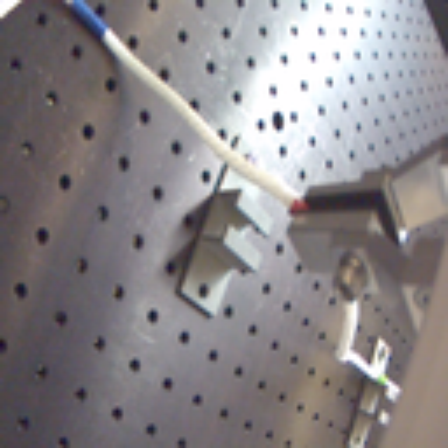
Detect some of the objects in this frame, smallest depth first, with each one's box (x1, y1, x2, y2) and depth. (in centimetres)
1. gray plastic bracket: [178, 172, 273, 315], 21.3 cm
2. gray plastic bracket: [346, 340, 392, 448], 33.7 cm

